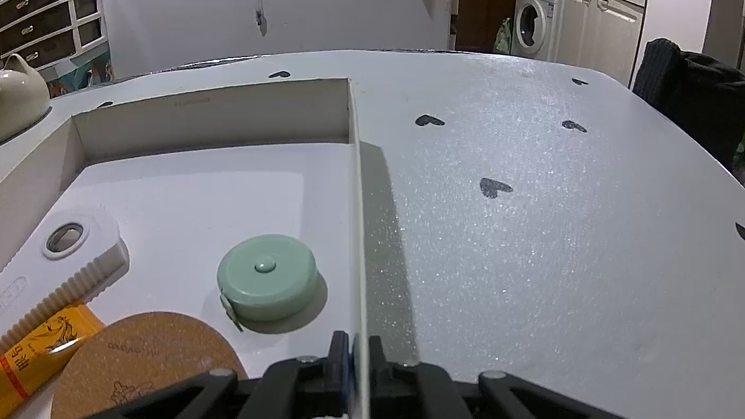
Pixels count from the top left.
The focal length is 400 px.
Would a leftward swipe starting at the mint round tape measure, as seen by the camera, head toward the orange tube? yes
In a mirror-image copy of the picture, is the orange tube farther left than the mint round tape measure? no
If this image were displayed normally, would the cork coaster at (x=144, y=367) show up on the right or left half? left
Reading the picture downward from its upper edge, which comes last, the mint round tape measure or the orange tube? the orange tube
